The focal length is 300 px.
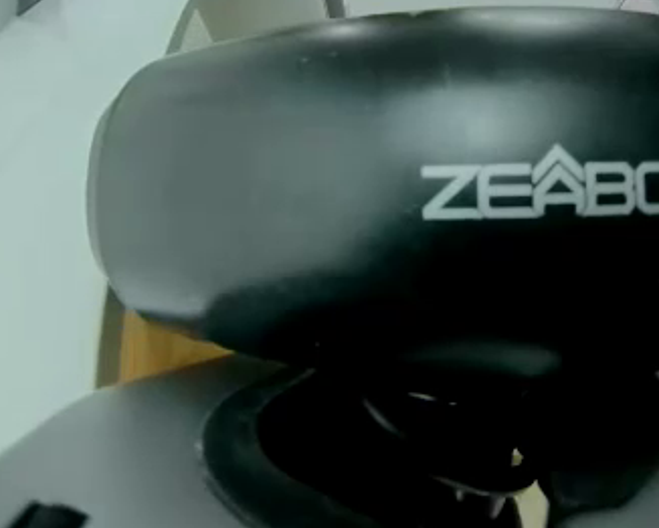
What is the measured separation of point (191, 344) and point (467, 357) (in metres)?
0.323

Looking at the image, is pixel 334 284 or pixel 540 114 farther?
pixel 334 284

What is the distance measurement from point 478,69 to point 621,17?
0.032 m

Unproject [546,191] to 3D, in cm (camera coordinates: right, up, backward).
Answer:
(3.0, 0.9, -3.5)

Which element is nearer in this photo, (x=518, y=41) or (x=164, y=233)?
(x=518, y=41)

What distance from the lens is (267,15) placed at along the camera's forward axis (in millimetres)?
508

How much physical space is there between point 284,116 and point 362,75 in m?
0.015

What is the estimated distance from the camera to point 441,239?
44 millimetres

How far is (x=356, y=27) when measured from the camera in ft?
0.151

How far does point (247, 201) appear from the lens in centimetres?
5.6

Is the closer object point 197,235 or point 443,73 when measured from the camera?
point 443,73

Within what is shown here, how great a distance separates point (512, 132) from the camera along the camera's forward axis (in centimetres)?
3.5

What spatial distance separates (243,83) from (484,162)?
4.7 cm

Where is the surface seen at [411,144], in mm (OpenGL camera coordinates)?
(12, 17, -42)

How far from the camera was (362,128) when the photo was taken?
0.145 ft

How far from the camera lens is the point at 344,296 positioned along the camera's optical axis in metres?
0.054

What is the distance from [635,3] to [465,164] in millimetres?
2583

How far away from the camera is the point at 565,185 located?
0.033 metres

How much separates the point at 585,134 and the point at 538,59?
0.047ft

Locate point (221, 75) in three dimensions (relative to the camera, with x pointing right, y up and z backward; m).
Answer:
(-0.024, 0.036, -0.057)

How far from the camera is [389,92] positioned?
0.138ft
